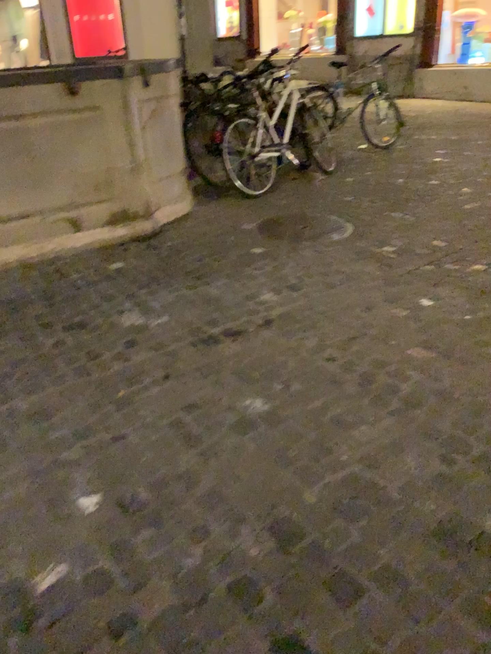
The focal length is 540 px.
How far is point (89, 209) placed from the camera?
144 inches

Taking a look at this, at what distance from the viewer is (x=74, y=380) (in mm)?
2328

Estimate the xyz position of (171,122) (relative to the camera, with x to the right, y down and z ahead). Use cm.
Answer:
(-57, -154, 423)

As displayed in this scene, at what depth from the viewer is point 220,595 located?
4.51 feet

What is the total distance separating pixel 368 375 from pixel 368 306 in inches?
27.1

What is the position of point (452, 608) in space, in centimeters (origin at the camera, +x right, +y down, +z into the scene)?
(50, 69, 130)

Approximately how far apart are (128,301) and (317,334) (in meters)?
1.06

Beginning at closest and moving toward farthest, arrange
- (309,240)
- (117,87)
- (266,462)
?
(266,462) → (117,87) → (309,240)

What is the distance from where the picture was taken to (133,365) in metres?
2.42

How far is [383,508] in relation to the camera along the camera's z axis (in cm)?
161

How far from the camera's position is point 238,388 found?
7.31 ft

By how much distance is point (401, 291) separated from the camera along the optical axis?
9.98 feet

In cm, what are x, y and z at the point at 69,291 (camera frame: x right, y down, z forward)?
(-100, -16, 309)

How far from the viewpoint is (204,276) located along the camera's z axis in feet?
10.7

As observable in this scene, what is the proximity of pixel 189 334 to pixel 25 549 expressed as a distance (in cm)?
130

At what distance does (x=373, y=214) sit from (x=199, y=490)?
3.18 m

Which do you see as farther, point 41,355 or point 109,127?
point 109,127

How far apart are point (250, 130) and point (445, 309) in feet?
9.34

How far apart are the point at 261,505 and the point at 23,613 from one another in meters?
0.69

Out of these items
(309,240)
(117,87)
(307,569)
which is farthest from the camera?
(309,240)

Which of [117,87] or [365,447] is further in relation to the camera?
[117,87]

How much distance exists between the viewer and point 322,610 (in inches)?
51.9
